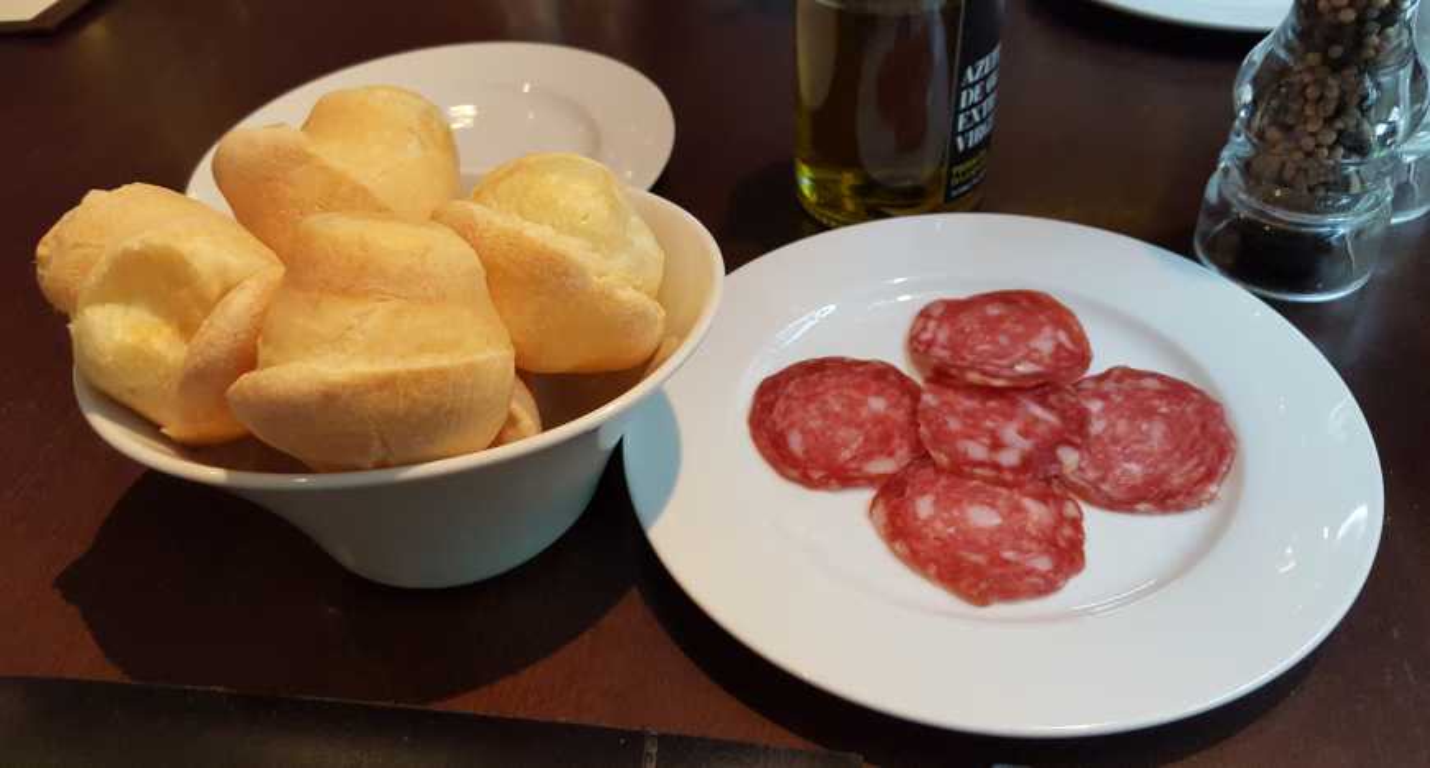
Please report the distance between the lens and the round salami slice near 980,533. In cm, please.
42.1 cm
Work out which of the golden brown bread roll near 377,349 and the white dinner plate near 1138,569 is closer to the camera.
the golden brown bread roll
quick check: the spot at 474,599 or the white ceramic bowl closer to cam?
the white ceramic bowl
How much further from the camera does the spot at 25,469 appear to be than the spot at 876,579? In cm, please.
7.0 cm
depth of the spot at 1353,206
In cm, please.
50.6 cm
